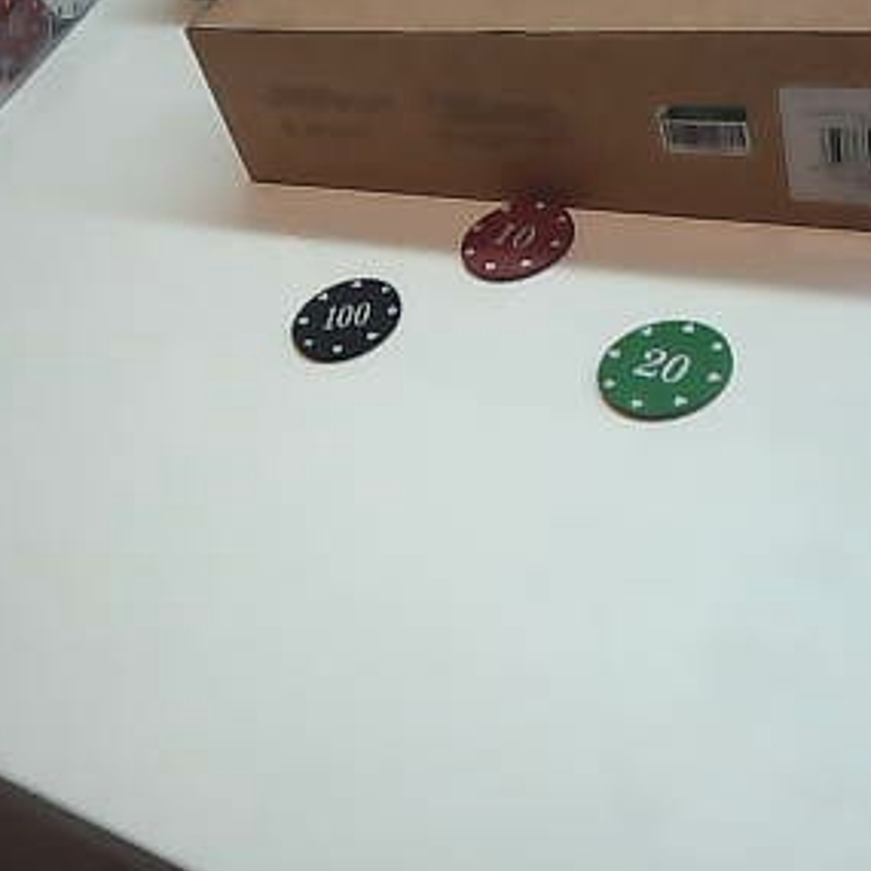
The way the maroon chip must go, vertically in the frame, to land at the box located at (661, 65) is up.
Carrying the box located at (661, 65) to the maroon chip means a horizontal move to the left in the frame.
